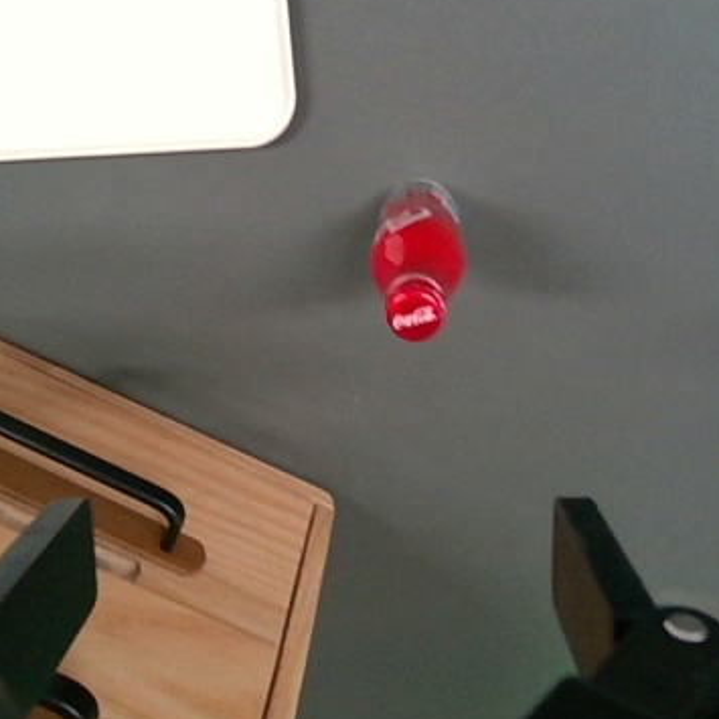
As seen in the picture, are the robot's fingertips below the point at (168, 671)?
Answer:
no
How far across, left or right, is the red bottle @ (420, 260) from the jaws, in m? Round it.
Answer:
0.04 metres to the right
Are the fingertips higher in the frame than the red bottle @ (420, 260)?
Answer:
no
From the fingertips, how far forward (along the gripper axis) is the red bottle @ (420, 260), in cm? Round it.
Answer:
about 25 centimetres
